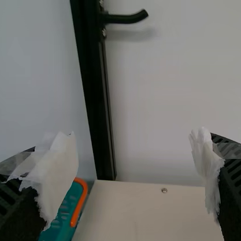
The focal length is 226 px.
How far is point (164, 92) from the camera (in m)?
0.480
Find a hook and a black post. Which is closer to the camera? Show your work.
Hook: at (128, 19), depth ≈ 37.8 cm
Black post: at (92, 86), depth ≈ 43.4 cm
Compare the depths: 37.8 < 43.4
Closer to the camera: hook
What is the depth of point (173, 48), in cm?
43.3
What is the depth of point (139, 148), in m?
0.561
